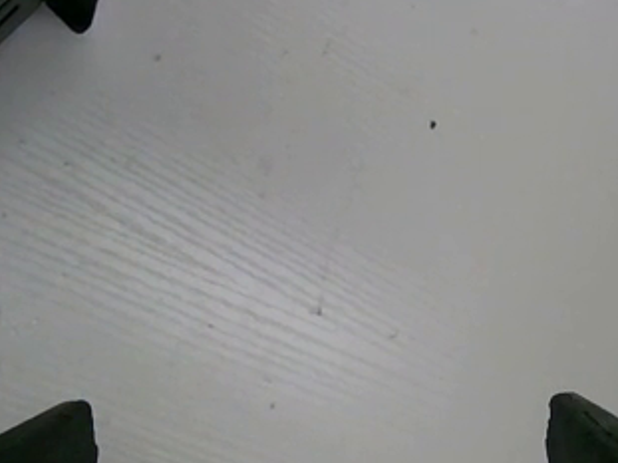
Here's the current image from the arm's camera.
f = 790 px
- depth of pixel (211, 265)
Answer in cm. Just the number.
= 32.7
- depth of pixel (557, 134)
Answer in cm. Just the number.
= 40.1
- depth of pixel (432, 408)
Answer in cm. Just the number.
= 35.4
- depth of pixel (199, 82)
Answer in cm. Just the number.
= 33.7
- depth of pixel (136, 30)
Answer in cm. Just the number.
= 33.1
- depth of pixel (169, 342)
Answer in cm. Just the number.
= 31.7
